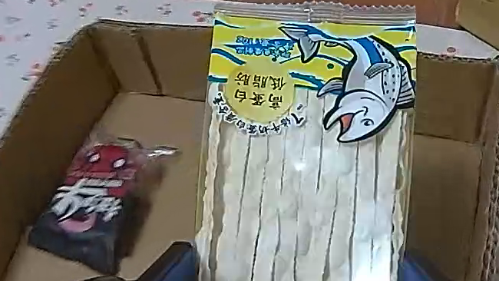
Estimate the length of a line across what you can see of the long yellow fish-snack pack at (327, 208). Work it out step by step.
True size ≈ 5.2 cm
Endpoints: (202, 204), (407, 212)
Size in pixels = √((407 − 202)² + (212 − 204)²) = 205 px
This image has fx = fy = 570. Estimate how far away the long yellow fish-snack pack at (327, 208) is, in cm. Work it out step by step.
Depth = focal length × true size / size in pixels = 570 × 5.2 / 205 = 14.5 cm
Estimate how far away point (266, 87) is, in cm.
15.4
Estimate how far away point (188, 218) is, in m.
0.31
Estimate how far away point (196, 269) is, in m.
0.14
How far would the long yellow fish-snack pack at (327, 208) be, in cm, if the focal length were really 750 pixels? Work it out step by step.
Depth = focal length × true size / size in pixels = 750 × 5.2 / 205 = 19.0 cm
